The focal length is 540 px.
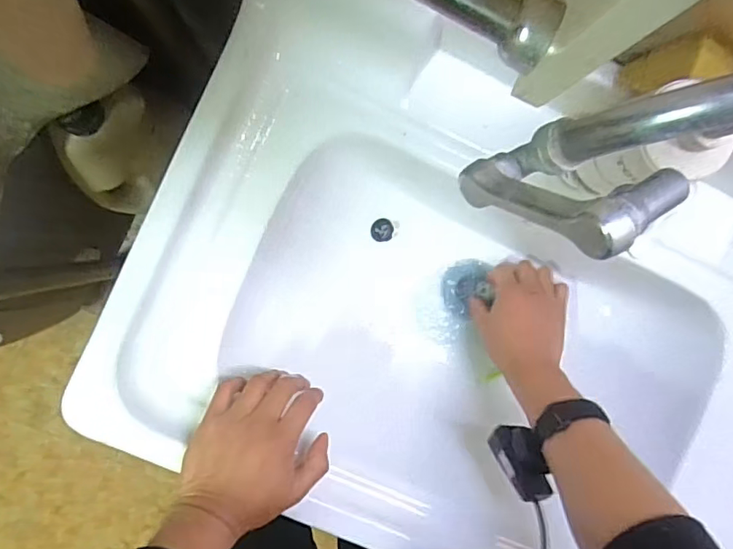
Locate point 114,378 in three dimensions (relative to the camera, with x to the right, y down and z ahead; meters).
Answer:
(-0.214, 0.089, 0.458)

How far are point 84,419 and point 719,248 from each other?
2.009ft

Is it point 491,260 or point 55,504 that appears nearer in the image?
point 491,260

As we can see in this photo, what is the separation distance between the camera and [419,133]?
1.672 feet

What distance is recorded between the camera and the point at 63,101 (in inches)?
25.82

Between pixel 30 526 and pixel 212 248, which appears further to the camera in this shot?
pixel 30 526

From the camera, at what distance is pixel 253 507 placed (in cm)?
43.7

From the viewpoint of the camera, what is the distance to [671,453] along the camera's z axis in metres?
0.570

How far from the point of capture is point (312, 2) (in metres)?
0.453

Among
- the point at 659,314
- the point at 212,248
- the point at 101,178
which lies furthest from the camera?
the point at 101,178

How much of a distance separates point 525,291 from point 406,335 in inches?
5.74

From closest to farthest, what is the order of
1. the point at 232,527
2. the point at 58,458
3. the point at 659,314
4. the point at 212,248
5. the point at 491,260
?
1. the point at 232,527
2. the point at 212,248
3. the point at 659,314
4. the point at 491,260
5. the point at 58,458

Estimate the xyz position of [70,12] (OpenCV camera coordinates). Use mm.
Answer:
(-218, -193, 398)

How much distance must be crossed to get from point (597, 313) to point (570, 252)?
0.077 meters

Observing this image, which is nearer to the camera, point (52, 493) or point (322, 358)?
point (322, 358)

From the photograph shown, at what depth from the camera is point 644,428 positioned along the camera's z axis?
592 millimetres

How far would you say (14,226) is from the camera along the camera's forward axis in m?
0.844

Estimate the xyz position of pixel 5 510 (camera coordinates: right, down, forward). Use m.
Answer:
(-0.851, 0.557, 1.275)

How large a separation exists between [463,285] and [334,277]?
0.160 metres

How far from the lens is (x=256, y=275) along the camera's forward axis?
1.696ft

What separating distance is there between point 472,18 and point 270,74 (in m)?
0.281

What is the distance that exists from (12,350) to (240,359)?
1.046 m

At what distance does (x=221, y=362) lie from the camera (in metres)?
0.501
